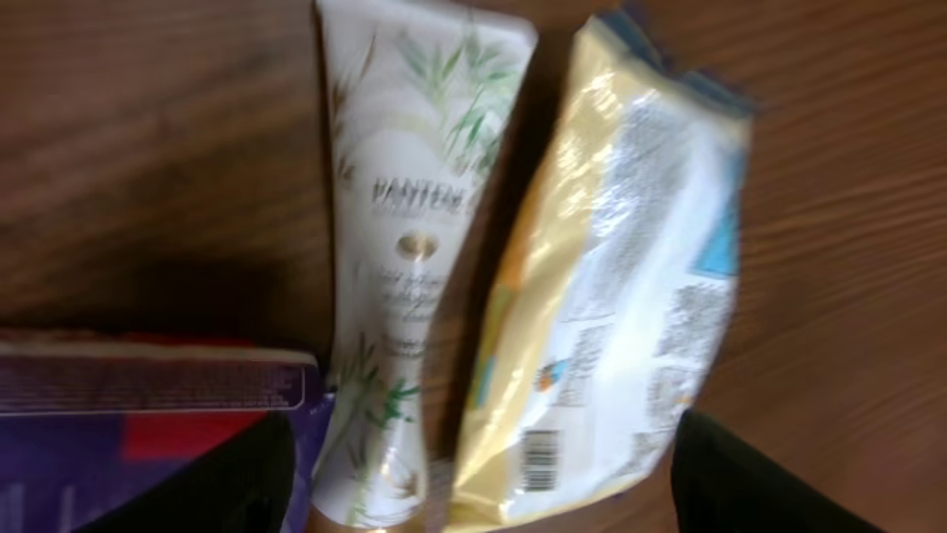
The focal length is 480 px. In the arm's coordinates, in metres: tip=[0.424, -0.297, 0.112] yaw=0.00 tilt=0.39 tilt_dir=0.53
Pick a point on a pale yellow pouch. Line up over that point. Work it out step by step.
Pale yellow pouch: at (610, 305)
Where the gripper would land: (402, 319)
Error right in the image ≈ 0.089 m
Error up in the image ≈ -0.008 m (as if seen from straight overhead; perspective puts the point's pixel above the landing spot)
Image right, in the arm's axes = (cos(yaw), sin(yaw)) = (cos(0.00), sin(0.00)) = (1.000, 0.000)
Image up, in the arm's axes = (-sin(yaw), cos(yaw)) = (0.000, 1.000)
Move = error right × image right + error up × image up = 0.089 × (1.000, 0.000) + (-0.008) × (0.000, 1.000) = (0.089, -0.008) m
Goal = tip + move = (0.424, -0.297) + (0.089, -0.008) = (0.513, -0.305) m
Length of the move = √(0.089² + (-0.008)²) = 0.089 m
Lined up to begin with (within 0.02 m)? 0.089 ≥ 0.02, so no
